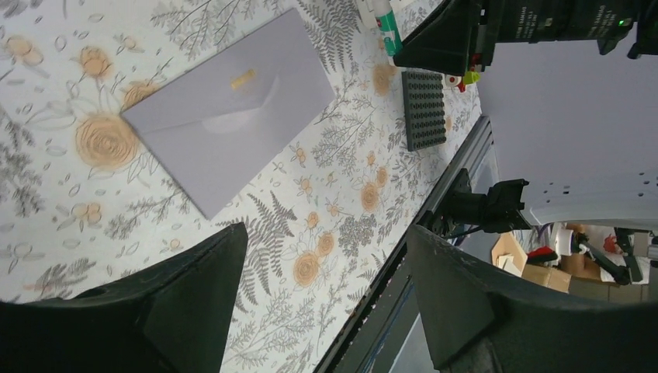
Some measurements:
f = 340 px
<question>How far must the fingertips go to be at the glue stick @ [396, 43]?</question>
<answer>Around 28.6 cm to the glue stick @ [396, 43].</answer>
